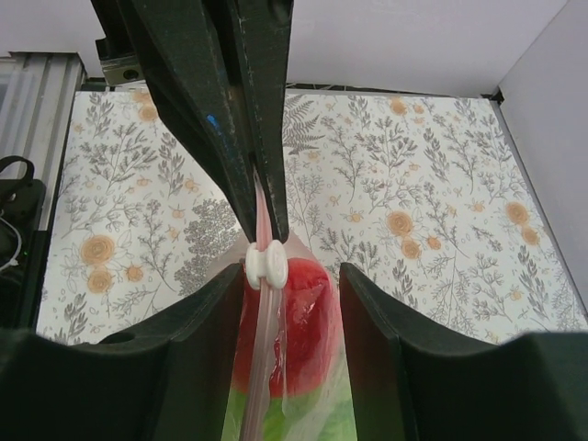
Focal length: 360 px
How much distance separates the camera from the spot at 258,143?
Answer:
11.9 cm
What distance is the spot at 498,220 from the camera at?
Answer:
55.2 cm
how about the spot at 217,236, is it farther than 60 cm from the camera
Answer:
No
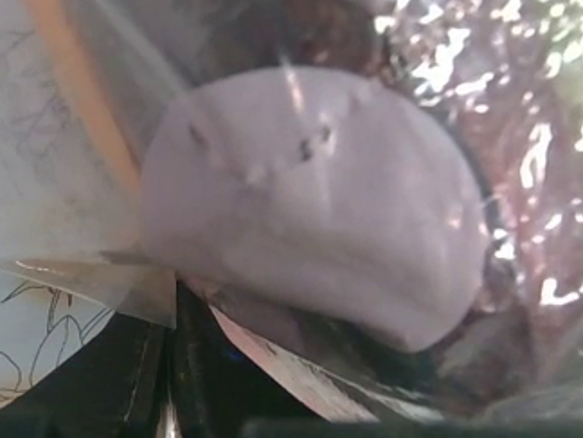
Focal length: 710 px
How much distance separates the camera from the spot at 137,419?
Answer:
7.5 cm
What distance is the spot at 101,417 from the camera at?
Answer:
7.4 cm
how about the spot at 15,204, is it farther than 30 cm from the camera
Answer:
No
